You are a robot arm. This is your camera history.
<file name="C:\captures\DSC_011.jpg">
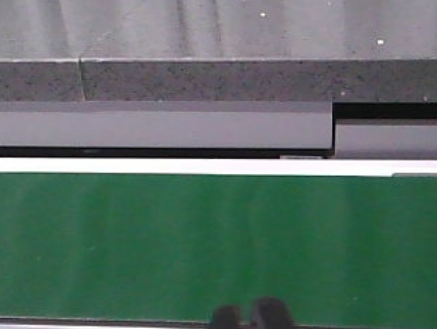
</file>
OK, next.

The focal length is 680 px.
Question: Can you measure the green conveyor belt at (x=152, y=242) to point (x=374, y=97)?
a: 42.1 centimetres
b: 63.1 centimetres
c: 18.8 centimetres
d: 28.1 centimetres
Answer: d

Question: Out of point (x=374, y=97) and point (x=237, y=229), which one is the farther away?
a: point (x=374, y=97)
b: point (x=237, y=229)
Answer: a

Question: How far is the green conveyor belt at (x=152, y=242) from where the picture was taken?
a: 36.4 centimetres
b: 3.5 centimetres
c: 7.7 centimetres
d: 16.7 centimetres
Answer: a

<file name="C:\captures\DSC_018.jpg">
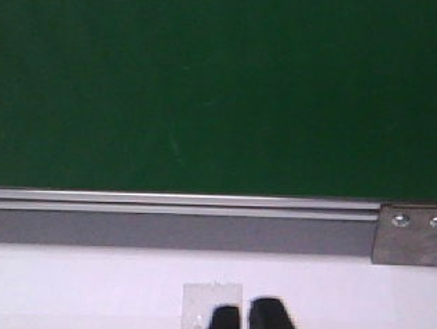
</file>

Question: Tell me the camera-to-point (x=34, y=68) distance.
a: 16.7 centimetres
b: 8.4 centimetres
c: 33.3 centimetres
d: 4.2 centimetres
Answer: c

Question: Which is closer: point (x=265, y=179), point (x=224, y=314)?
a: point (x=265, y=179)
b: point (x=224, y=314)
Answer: b

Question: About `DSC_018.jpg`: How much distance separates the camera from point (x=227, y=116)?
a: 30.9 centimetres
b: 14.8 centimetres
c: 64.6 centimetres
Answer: a

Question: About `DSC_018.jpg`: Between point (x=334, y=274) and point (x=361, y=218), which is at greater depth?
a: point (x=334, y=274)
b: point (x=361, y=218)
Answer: a

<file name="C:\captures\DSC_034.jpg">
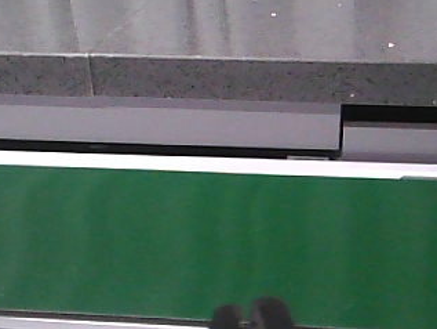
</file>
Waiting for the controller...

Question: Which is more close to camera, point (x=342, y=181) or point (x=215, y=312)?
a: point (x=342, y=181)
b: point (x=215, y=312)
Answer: b

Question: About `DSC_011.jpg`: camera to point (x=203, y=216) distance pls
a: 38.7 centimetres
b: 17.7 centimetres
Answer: a

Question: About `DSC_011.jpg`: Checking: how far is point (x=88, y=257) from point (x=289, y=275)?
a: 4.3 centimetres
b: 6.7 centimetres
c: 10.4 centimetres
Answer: c

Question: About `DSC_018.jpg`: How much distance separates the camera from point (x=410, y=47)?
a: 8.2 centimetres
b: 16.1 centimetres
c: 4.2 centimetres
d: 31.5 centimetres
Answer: d

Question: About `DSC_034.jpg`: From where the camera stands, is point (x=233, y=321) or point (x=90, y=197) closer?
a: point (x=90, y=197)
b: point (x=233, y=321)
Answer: b

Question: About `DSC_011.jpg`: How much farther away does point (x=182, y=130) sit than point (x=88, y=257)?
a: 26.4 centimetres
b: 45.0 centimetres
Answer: a

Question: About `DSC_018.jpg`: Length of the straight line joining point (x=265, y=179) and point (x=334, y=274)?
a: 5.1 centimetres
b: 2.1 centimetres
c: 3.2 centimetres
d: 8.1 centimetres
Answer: d

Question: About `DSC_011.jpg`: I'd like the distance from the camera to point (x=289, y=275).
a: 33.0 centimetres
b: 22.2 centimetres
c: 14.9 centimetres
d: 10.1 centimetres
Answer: a

